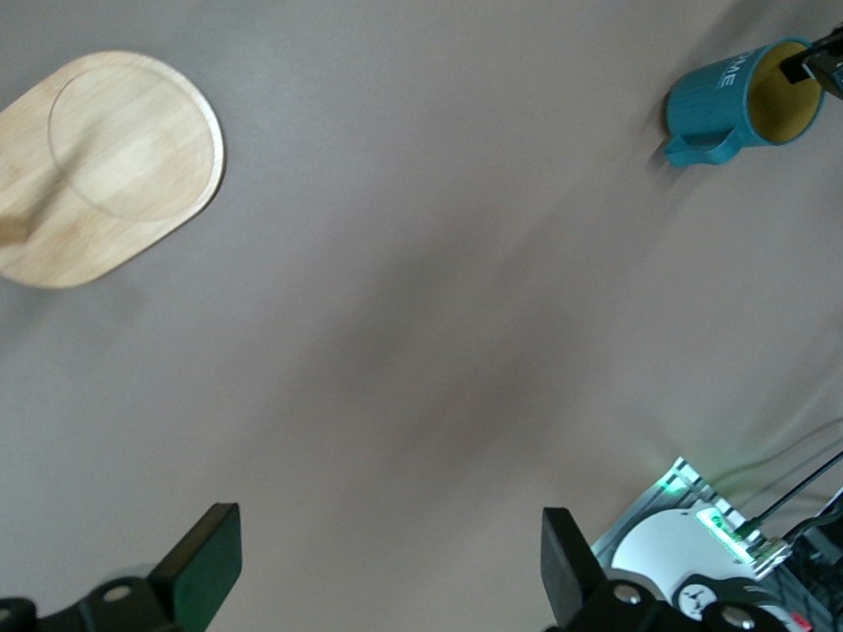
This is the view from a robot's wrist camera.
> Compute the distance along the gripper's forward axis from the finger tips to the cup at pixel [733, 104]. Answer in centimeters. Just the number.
27.8
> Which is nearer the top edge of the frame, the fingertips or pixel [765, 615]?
the fingertips
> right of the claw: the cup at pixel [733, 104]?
yes
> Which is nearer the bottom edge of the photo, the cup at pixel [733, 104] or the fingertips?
the fingertips
